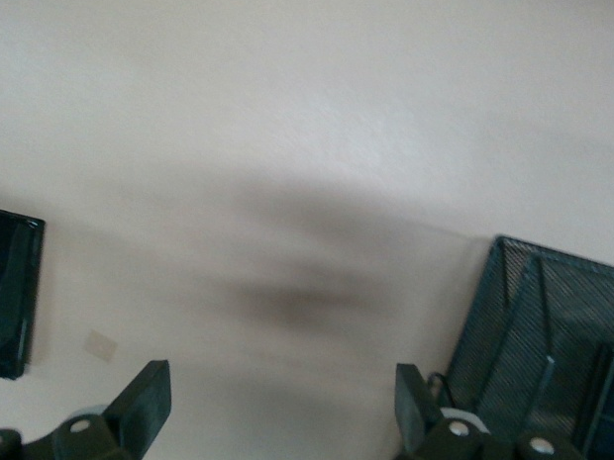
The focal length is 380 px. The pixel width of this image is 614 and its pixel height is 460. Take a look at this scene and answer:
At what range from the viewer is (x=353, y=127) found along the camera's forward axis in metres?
0.316

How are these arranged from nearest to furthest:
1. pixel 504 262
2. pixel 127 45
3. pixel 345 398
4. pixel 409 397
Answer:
pixel 409 397, pixel 504 262, pixel 127 45, pixel 345 398

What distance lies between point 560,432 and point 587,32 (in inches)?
11.99

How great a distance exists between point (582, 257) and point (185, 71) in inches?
14.38

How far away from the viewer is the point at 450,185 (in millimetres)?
316

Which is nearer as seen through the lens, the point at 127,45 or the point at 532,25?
the point at 532,25

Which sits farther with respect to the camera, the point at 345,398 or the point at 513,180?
the point at 345,398

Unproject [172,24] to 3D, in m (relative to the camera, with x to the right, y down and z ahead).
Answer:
(-0.110, -0.170, 0.315)

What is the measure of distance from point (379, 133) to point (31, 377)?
406mm

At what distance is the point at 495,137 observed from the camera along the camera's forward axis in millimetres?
308

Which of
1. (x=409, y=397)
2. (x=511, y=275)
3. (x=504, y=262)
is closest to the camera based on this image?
(x=409, y=397)

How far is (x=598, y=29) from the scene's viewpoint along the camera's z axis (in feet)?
0.952

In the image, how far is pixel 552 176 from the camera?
309mm

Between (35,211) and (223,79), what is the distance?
0.692 ft

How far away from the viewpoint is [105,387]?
1.220 ft

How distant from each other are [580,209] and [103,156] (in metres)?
0.408

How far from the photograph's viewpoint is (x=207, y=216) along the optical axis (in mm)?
337

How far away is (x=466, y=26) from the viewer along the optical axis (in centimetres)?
29.7

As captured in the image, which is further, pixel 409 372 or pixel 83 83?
pixel 83 83

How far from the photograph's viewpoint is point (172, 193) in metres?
0.336

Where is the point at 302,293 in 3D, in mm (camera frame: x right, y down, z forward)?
(-4, 56, 341)

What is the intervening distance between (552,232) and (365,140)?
6.83 inches

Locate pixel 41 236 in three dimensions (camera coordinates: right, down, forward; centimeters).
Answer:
(-24.4, 0.6, 35.2)
